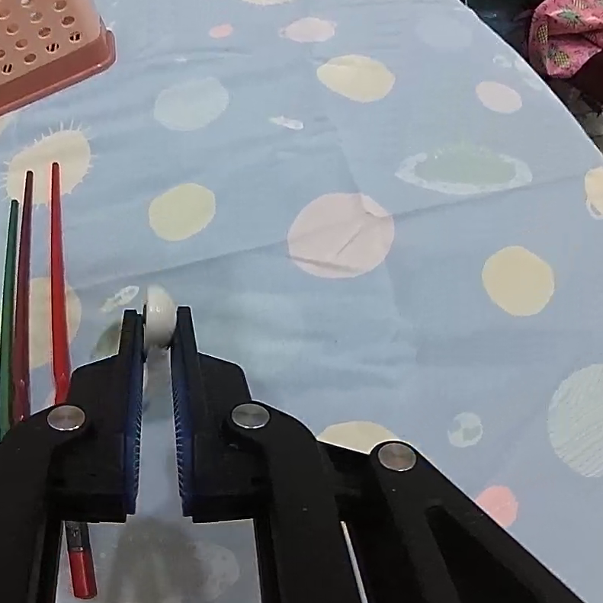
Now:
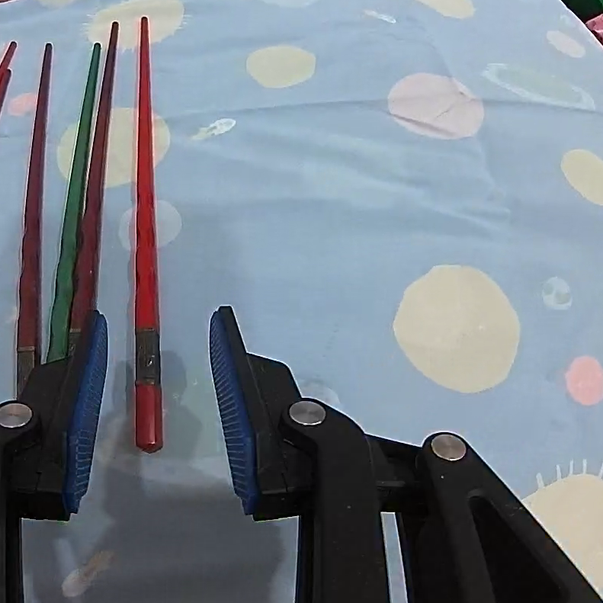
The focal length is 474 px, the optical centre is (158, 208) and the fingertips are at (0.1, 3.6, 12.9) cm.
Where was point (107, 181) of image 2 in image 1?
[31, 362]
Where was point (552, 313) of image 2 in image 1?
[459, 450]
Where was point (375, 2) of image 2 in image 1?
[282, 103]
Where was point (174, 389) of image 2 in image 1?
[101, 550]
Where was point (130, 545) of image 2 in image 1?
out of view
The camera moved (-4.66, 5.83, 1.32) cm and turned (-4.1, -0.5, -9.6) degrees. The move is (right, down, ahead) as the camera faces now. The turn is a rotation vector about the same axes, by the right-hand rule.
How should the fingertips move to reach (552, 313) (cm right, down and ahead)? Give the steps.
Match in image 1: (459, 450)
Lens distortion: too large to triangulate
Depth ≈ 12.1 cm
Right of the camera ≈ 14.0 cm
Down from the camera ≈ 3.7 cm
From the fingertips = (right, down, depth) - fingertips = (14.0, 3.7, 12.1) - (0.1, 3.6, 12.9) = (13.9, 0.1, -0.8) cm
Would closing now pinch that exact spot? no
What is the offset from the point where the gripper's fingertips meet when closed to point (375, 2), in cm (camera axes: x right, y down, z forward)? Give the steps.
Match in image 1: (282, 103)
Lens distortion: too large to triangulate
Depth ≈ 24.6 cm
Right of the camera ≈ 13.2 cm
Down from the camera ≈ -12.5 cm
From the fingertips = (right, down, depth) - fingertips = (13.2, -12.5, 24.6) - (0.1, 3.6, 12.9) = (13.1, -16.1, 11.7) cm
Would closing now pinch that exact spot? no
